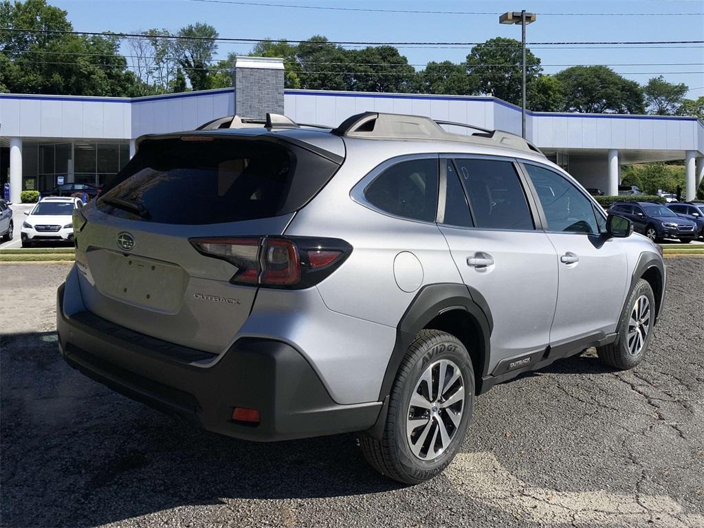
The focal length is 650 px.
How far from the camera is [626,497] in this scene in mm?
3420

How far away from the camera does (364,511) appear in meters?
3.17

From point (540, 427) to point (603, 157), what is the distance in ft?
175

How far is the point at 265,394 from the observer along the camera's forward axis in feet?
9.06

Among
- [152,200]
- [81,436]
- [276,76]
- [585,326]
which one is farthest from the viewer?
[276,76]

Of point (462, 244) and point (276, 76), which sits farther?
point (276, 76)

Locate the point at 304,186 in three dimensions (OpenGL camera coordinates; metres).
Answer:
(-0.22, 0.36, -3.01)

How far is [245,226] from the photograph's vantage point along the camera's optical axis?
2.90 metres

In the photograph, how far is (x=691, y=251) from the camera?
14.7m

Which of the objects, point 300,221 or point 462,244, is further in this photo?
point 462,244

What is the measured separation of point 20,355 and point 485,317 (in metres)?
4.21

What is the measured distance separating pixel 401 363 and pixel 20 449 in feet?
7.60

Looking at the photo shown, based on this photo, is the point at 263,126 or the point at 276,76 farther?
the point at 276,76

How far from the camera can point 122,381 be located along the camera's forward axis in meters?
3.20

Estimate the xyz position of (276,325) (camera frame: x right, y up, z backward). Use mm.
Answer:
(-324, -262, -2777)

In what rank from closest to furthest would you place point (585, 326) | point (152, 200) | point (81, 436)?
point (152, 200), point (81, 436), point (585, 326)

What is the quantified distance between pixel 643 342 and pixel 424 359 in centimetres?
344

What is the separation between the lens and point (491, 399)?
486 cm

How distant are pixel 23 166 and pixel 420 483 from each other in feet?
159

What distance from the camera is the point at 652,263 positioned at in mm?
5680

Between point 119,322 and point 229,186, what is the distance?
3.13 ft

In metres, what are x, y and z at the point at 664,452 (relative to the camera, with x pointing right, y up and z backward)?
(1.92, -1.16, -4.01)

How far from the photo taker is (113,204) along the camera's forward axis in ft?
11.9
